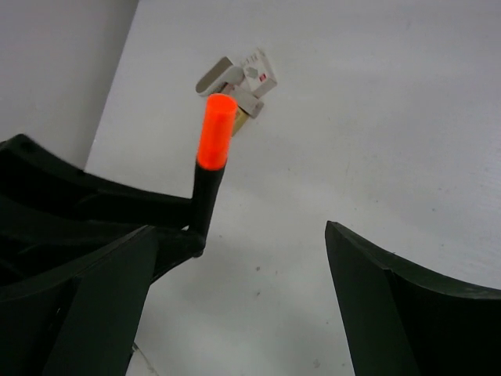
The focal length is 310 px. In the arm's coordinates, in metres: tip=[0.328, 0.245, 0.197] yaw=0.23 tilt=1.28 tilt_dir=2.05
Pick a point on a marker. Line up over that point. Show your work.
Marker: at (206, 188)
Where the gripper would land: (365, 257)
Gap right in the image ≈ -0.024 m
Gap up in the image ≈ 0.025 m
Image right, in the arm's axes = (cos(yaw), sin(yaw)) = (cos(0.23), sin(0.23)) = (0.974, 0.228)
Image up, in the arm's axes = (-sin(yaw), cos(yaw)) = (-0.228, 0.974)
Move = gap right × image right + gap up × image up = -0.024 × (0.974, 0.228) + 0.025 × (-0.228, 0.974) = (-0.029, 0.019) m
New position = tip + move = (0.328, 0.245) + (-0.029, 0.019) = (0.299, 0.264) m
Distance to move = √((-0.029)² + 0.019²) = 0.035 m
Lined up to begin with (within 0.02 m)? 0.035 ≥ 0.02, so no
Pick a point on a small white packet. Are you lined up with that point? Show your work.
Small white packet: at (256, 74)
Where the gripper would land: (365, 257)
Gap right in the image ≈ -0.095 m
Gap up in the image ≈ 0.221 m
Image right, in the arm's axes = (cos(yaw), sin(yaw)) = (cos(0.23), sin(0.23)) = (0.974, 0.228)
Image up, in the arm's axes = (-sin(yaw), cos(yaw)) = (-0.228, 0.974)
Move = gap right × image right + gap up × image up = -0.095 × (0.974, 0.228) + 0.221 × (-0.228, 0.974) = (-0.143, 0.194) m
New position = tip + move = (0.328, 0.245) + (-0.143, 0.194) = (0.185, 0.439) m
Distance to move = √((-0.143)² + 0.194²) = 0.241 m
Lined up (within 0.02 m)? 0.241 ≥ 0.02, so no
